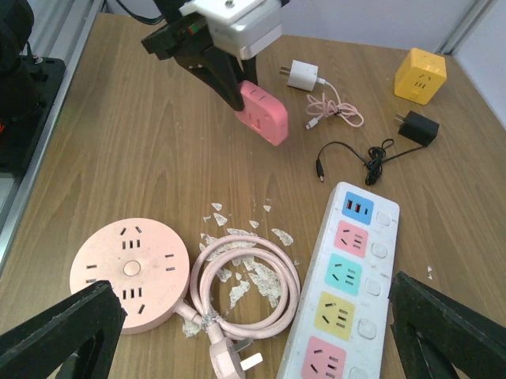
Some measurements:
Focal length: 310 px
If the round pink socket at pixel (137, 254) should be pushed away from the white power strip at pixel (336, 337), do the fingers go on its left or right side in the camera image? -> right
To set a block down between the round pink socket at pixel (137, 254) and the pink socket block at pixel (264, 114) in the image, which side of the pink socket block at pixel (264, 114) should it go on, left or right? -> left
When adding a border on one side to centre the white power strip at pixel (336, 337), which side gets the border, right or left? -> right
